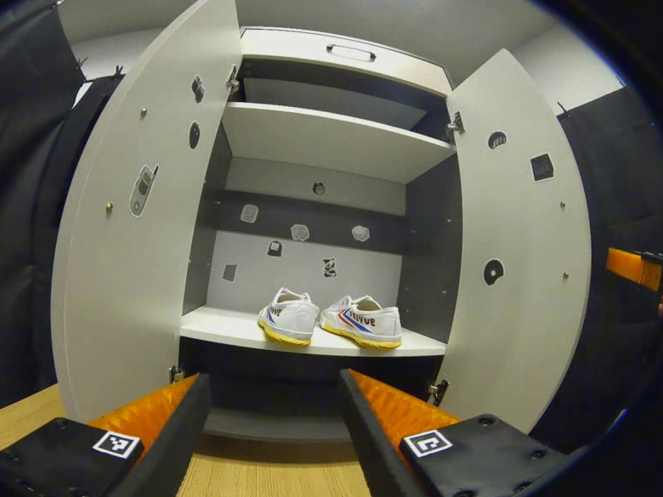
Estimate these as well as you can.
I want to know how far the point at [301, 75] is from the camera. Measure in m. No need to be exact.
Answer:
Around 0.50 meters
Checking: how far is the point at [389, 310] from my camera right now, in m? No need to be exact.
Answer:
Around 0.40 meters
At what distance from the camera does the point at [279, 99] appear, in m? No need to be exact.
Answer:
Around 0.61 meters
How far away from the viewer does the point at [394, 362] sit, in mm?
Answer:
Around 618 millimeters
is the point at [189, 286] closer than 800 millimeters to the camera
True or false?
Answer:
True
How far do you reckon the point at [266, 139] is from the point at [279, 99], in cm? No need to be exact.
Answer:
Around 18 centimeters
